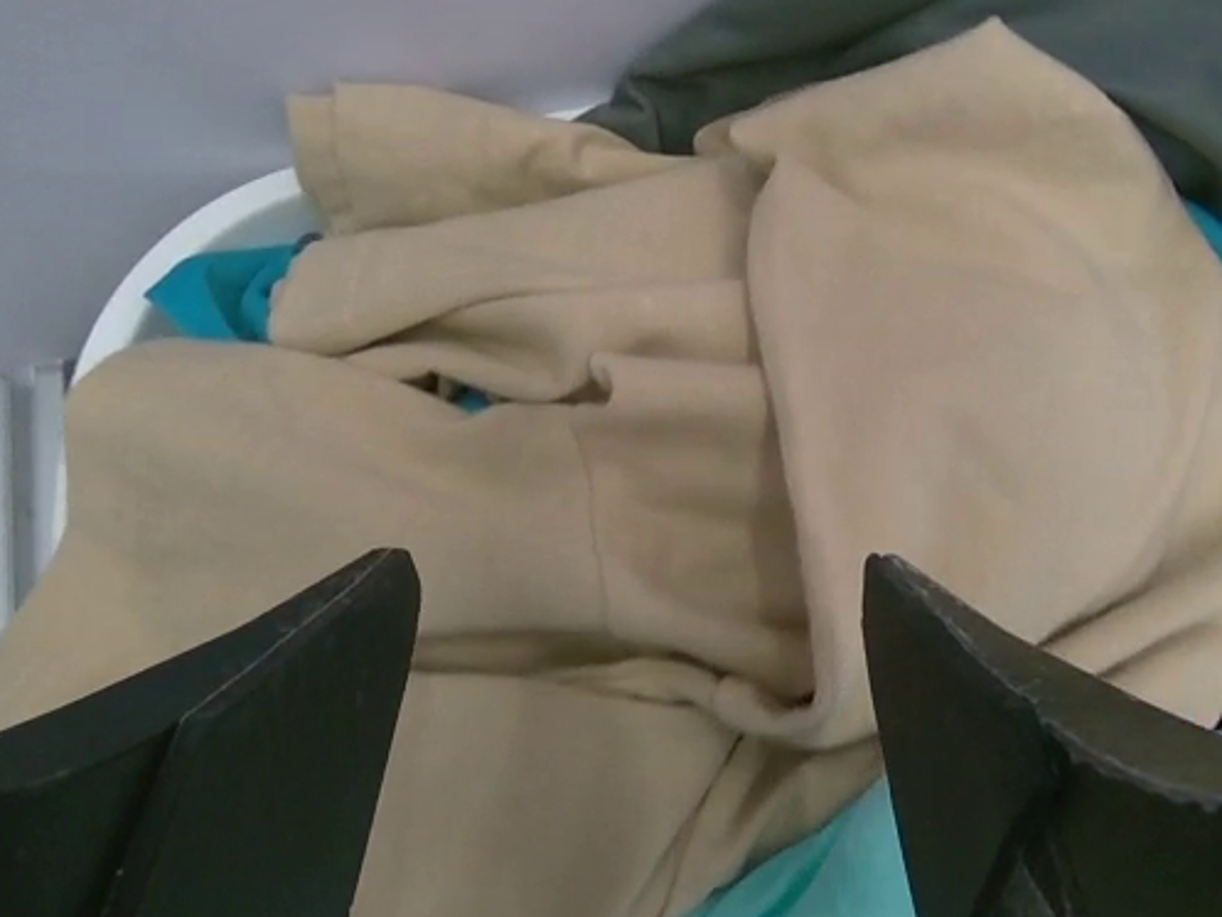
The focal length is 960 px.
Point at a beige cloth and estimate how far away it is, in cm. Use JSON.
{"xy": [928, 323], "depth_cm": 20.3}
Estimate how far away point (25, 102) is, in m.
0.22
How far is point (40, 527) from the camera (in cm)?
31.5
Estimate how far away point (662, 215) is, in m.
0.23
